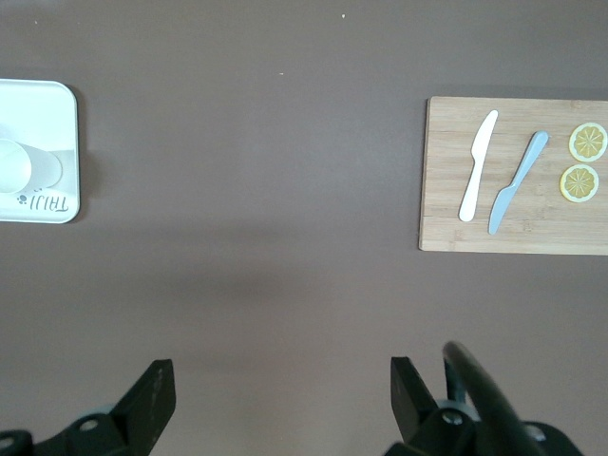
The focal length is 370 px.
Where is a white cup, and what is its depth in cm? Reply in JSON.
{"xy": [28, 168], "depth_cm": 50.6}
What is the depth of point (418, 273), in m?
0.601
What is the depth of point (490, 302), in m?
0.606
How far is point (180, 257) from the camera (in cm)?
60.1
